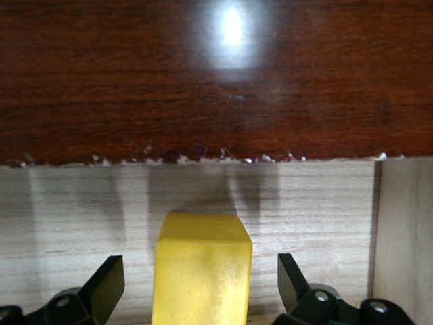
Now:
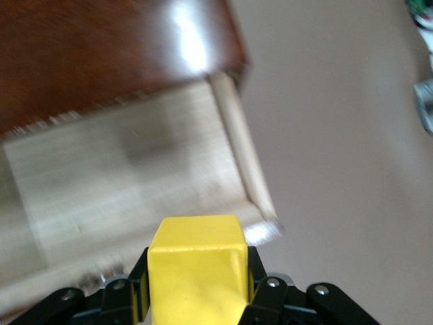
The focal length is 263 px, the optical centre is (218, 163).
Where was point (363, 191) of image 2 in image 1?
out of view
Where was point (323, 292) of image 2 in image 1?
on the gripper
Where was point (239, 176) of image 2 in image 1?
[369, 265]
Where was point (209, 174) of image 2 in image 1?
[330, 252]
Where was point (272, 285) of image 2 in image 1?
on the gripper
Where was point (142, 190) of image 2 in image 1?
hidden
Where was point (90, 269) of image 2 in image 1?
out of view
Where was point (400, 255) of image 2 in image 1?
out of view
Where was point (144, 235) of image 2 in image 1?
hidden
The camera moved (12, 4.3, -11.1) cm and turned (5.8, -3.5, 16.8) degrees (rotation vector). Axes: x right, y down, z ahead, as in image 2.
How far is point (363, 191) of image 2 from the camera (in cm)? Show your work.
Same point in image 1: out of view, so can't triangulate
Estimated depth ~ 41.6 cm
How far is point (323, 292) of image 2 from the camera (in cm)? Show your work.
Same point in image 1: it moves with the camera, so can't triangulate
Estimated depth ~ 10.4 cm
